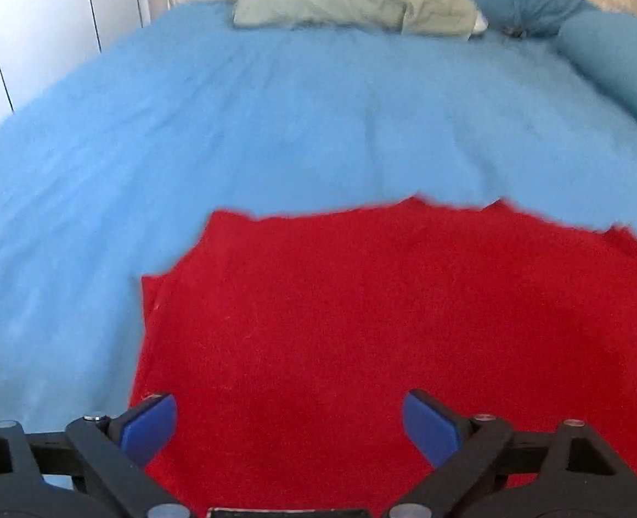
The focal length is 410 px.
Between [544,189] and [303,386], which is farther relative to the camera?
[544,189]

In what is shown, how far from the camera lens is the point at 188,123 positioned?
17.61 inches

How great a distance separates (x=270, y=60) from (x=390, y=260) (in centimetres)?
52.9

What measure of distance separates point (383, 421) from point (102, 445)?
14.2cm

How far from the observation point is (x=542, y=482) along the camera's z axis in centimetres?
6.2

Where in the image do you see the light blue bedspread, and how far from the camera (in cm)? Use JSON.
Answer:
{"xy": [238, 131], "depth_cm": 42.7}

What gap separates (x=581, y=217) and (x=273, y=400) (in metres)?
0.333

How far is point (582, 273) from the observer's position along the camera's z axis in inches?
10.51

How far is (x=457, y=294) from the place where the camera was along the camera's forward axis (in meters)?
0.248

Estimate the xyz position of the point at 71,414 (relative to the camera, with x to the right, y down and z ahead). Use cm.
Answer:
(-13.3, 8.1, 17.9)

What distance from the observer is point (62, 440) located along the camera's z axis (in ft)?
0.256

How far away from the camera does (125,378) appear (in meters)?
0.202

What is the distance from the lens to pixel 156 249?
0.282 metres

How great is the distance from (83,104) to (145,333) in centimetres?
47.7

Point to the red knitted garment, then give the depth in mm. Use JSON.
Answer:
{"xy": [432, 339], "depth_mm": 222}

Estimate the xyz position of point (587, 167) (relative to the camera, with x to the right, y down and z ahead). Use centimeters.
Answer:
(33.3, -12.3, 42.0)

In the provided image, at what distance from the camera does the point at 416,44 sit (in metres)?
0.788

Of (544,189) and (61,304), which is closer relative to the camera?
(61,304)

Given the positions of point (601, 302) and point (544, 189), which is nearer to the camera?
point (601, 302)
